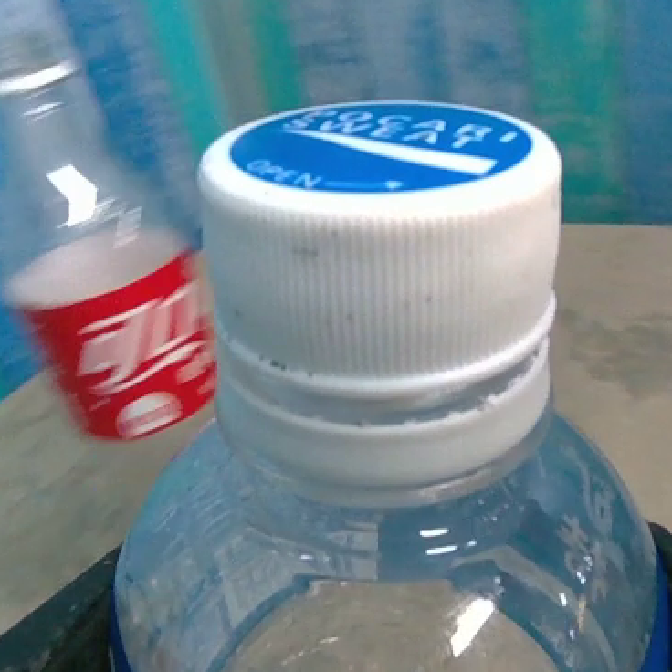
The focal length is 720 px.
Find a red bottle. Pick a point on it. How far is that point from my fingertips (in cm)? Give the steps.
Where the fingertips would meet: at (397, 564), depth ≈ 9.5 cm
Red bottle: at (103, 283), depth ≈ 26.0 cm
Ahead = object depth − fingertip depth = 26.0 − 9.5 = 16.5 cm
Right of the fingertips ≈ -10.6 cm
Down from the fingertips ≈ -4.5 cm
Total distance = √(ahead² + right² + down²) = √(16.5² + (-10.6)² + (-4.5)²) = 20.1 cm
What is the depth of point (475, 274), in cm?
5.0
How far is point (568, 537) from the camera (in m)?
0.07
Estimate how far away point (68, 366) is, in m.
0.27
